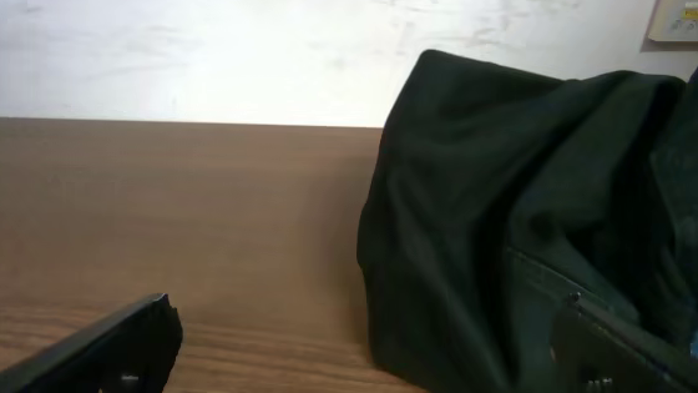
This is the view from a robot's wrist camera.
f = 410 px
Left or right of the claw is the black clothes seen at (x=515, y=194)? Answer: Should be right.
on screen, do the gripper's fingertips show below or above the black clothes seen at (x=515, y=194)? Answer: The gripper's fingertips appear below the black clothes seen at (x=515, y=194) in the picture.
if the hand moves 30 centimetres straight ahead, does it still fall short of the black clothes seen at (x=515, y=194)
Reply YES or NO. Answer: NO
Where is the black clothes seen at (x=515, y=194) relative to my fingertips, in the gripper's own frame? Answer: Move the gripper 9.2 centimetres right, 4.6 centimetres down and 14.7 centimetres forward.
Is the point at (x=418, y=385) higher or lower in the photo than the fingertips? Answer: The point at (x=418, y=385) is lower in the photo.
